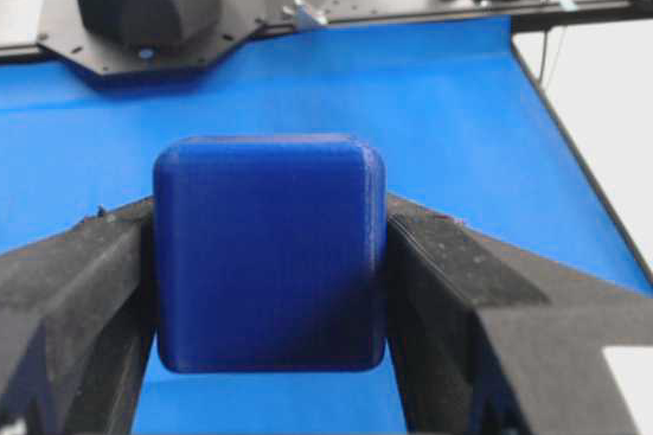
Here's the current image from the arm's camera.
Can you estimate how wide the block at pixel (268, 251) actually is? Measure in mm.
Approximately 42 mm.

